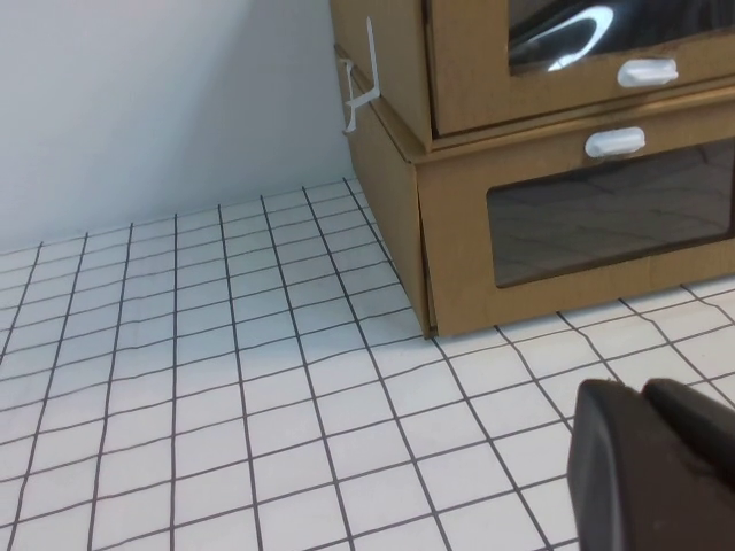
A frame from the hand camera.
What's the z-distance of pixel [515, 357] from the camera? Measure in m. Answer: 0.47
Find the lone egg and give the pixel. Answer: not in the image
Depth estimate for the plain pale wall at [149, 102], please. Measure in m. Answer: 0.68
